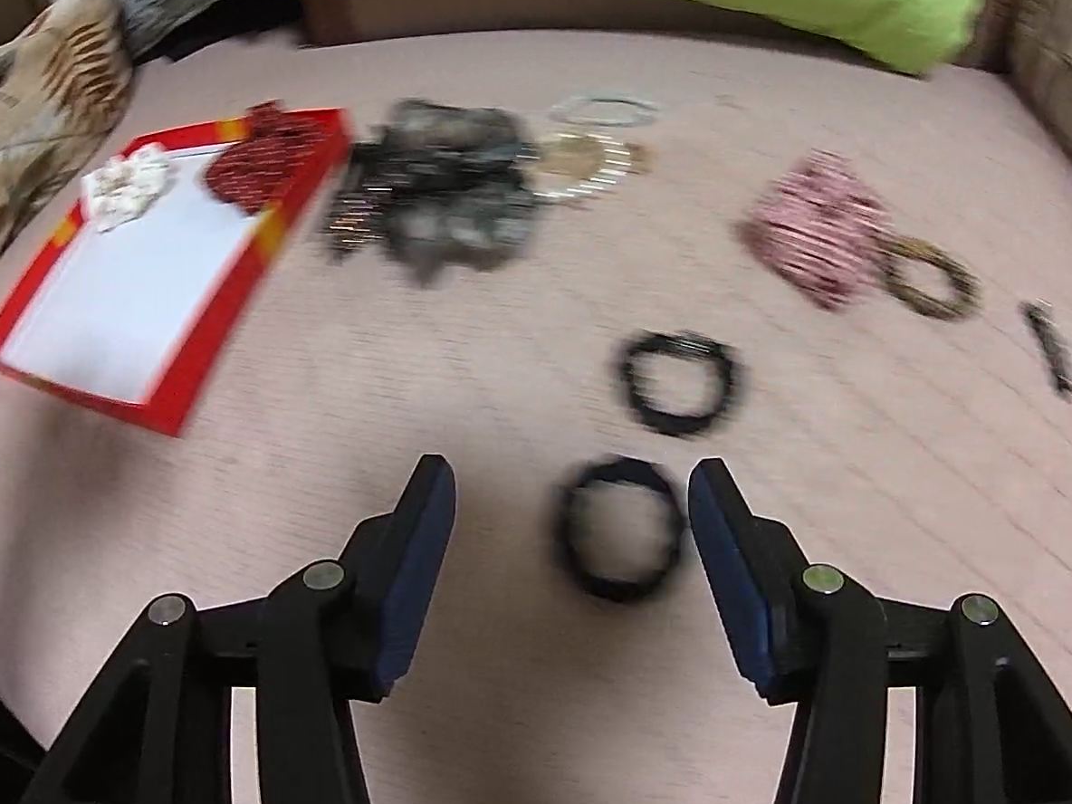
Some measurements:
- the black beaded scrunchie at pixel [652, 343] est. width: 5.2 centimeters
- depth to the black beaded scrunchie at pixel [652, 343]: 26.0 centimeters
